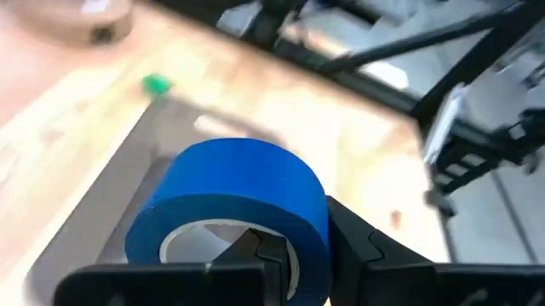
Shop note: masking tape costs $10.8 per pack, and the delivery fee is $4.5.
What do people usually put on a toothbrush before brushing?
Toothpaste
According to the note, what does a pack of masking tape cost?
$10.8 per pack
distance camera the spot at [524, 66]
Roughly 352.6 cm.
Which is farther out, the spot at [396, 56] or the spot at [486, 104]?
The spot at [486, 104].
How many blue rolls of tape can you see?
Just one
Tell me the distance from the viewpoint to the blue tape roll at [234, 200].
Roughly 7.0 cm.
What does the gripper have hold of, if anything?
It is holding a roll of blue tape.
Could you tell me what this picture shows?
A black gripper has a roll of blue tape at its jaws above a light wooden surface, with a grey flat object, a small green item and black frame-like equipment blurred in the background.
